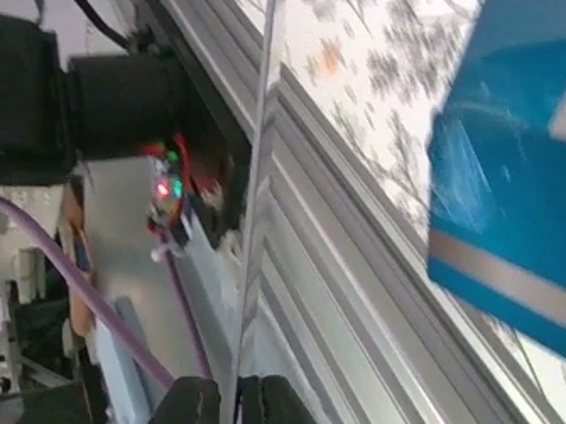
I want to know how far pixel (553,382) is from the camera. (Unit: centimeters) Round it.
Approximately 19 cm.
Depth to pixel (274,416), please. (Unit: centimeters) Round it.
Approximately 8 cm.
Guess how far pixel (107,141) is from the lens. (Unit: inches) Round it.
Approximately 16 in.
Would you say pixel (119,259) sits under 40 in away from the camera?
Yes.
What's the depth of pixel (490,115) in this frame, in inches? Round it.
Approximately 8 in.
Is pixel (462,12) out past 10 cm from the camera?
Yes.
